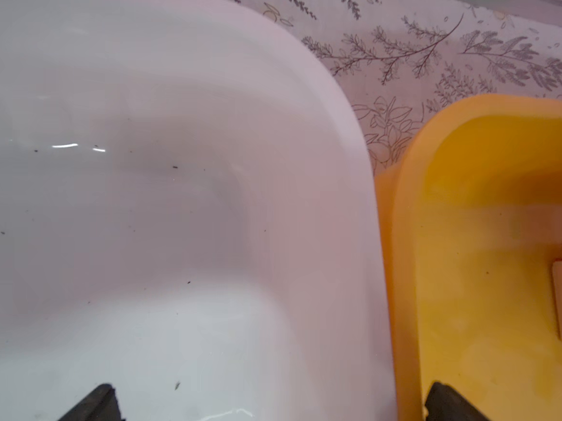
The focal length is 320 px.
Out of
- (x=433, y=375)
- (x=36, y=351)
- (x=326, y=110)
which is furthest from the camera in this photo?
(x=433, y=375)

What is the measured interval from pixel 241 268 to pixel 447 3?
0.671 ft

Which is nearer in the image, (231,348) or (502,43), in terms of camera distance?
(231,348)

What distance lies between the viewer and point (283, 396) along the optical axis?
0.15 meters

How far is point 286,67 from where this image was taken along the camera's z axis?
98mm

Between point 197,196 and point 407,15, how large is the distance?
0.17 metres

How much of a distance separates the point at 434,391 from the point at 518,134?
4.01 inches

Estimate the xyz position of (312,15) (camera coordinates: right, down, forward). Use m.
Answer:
(0.017, -0.101, 0.178)

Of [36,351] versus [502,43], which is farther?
[502,43]

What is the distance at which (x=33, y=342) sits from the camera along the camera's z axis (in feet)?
0.41

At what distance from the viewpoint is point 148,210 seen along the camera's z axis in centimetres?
14.2

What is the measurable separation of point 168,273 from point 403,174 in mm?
103

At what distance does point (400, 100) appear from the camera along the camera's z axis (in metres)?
0.19

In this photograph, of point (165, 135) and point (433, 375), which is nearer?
point (165, 135)

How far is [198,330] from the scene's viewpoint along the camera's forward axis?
5.60 inches

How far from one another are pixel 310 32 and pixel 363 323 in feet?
0.49

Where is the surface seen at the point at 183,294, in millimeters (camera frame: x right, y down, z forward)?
(-43, 35, 142)

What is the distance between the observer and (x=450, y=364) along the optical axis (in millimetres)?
175

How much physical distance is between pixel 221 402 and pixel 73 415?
7.5 cm

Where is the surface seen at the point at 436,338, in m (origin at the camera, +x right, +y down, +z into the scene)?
(0.083, 0.064, 0.174)

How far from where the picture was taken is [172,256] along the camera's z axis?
0.468 ft

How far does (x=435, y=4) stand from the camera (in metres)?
0.20

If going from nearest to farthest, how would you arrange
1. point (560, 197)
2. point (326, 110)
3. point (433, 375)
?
point (326, 110) < point (433, 375) < point (560, 197)
